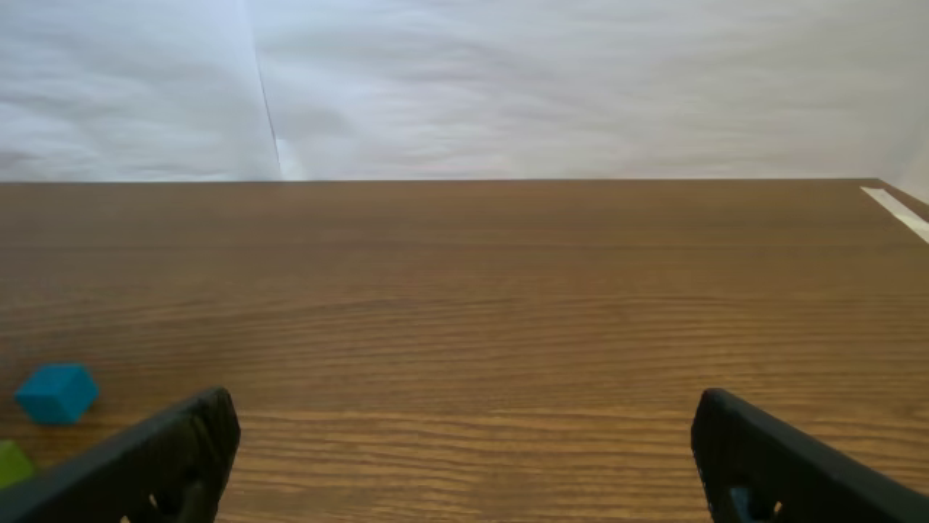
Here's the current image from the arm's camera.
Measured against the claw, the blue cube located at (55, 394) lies left.
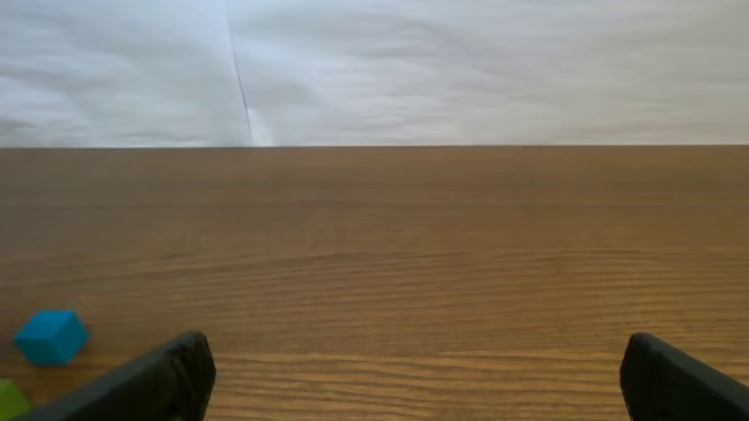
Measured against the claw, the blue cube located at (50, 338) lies left.
